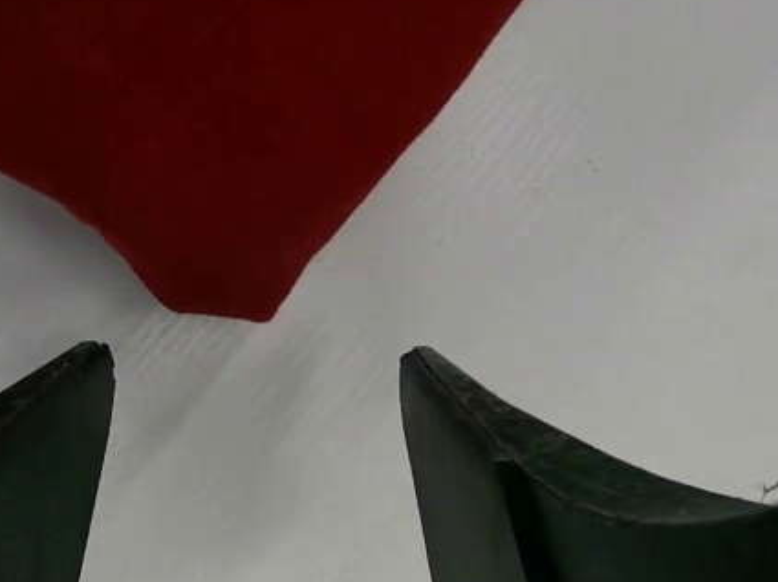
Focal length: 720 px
How far in front of the end effector tip, along its axis, is the red cloth at pixel <193, 28> (centimeters)? Return JSON.
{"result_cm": 4.6}
Looking at this frame, should the TCP go left to align with the red cloth at pixel <193, 28>? Return JSON.
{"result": true}
